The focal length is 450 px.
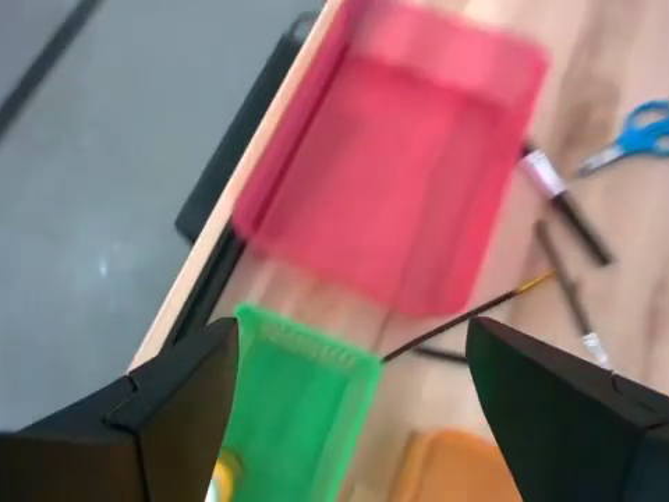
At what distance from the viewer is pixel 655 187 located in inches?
16.87

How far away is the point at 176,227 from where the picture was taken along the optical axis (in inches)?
51.24

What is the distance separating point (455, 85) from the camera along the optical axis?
17.88 inches

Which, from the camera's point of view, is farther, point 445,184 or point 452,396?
point 445,184

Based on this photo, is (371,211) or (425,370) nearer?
(425,370)

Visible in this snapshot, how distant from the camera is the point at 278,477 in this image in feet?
1.108

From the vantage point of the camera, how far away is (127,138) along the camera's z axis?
1393mm

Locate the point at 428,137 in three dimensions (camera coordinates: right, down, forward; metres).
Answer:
(0.089, -0.108, 0.436)

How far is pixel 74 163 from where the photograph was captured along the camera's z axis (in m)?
1.359

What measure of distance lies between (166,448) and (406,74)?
454mm

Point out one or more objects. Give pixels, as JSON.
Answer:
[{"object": "yellow-and-black paint bottle", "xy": [223, 480]}]

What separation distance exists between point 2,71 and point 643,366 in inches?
73.94

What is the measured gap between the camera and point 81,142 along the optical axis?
1382 mm

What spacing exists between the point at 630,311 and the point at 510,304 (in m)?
0.102

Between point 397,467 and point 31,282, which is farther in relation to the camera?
point 31,282

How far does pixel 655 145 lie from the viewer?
1.428 feet

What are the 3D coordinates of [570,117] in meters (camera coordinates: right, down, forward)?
(0.230, -0.130, 0.449)

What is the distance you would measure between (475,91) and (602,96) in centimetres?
12.8
